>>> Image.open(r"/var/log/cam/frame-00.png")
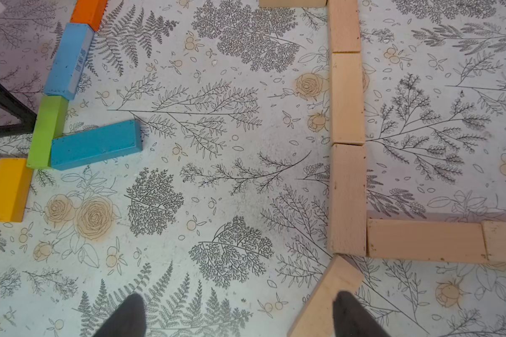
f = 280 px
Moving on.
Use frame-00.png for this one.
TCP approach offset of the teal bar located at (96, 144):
0.196 meters
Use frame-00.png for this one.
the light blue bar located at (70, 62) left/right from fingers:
left: 0.192 meters
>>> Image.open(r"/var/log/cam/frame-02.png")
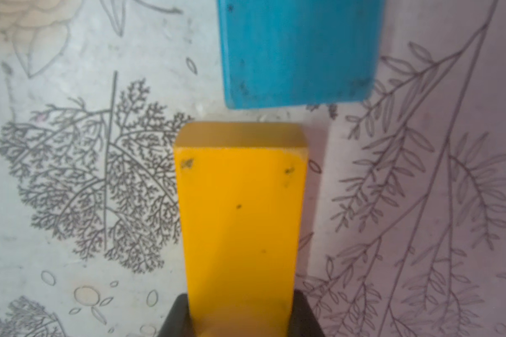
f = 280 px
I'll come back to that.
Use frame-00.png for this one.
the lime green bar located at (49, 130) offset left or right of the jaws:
left: 0.201 meters
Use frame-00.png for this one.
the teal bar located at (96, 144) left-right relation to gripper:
left
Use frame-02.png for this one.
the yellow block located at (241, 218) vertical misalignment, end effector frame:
up: 0.043 meters
